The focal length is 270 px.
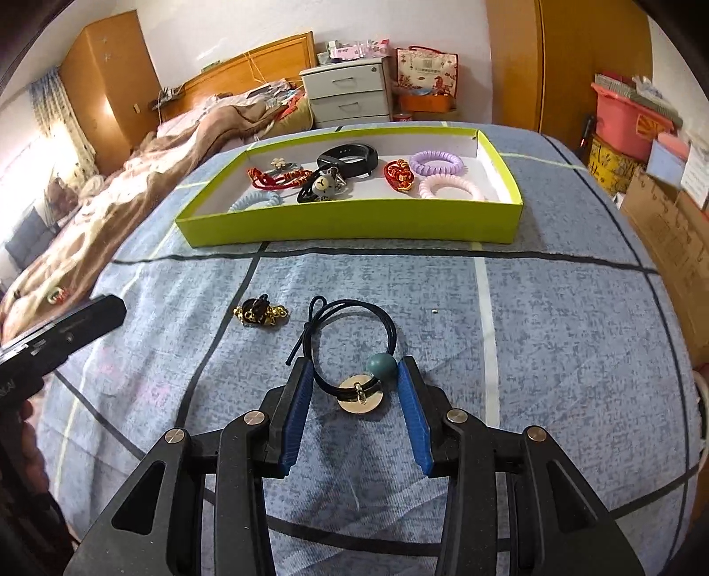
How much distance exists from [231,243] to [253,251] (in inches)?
1.18

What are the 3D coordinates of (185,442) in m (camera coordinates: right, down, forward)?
(-0.050, 0.043, 0.061)

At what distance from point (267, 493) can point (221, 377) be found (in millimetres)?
68

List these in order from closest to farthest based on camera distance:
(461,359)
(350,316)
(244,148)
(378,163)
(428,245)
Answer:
(461,359) → (350,316) → (428,245) → (378,163) → (244,148)

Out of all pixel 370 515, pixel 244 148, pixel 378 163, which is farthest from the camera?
pixel 244 148

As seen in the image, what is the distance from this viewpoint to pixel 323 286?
165 mm

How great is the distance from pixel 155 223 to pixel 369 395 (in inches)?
13.96

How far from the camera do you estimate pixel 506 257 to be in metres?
0.15

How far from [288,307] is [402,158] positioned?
0.20m

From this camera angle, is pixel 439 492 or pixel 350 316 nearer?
pixel 439 492

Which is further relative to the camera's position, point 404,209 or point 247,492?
point 404,209

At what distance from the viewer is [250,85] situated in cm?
131.4

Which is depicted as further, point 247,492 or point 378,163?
point 378,163

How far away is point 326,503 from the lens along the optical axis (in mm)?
90

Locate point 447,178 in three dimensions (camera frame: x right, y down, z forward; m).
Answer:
(0.082, -0.103, 0.209)

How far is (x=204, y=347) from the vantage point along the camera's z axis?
0.497ft

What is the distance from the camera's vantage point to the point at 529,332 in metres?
0.12

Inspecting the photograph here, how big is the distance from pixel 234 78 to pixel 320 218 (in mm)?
1982

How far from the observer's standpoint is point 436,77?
1.08 metres

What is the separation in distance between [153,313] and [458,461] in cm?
22.8

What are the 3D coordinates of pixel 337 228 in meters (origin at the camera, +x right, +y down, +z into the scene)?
(-0.010, -0.047, 0.181)

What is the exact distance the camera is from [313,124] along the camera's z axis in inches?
46.74

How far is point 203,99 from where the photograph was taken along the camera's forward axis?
4.634 feet
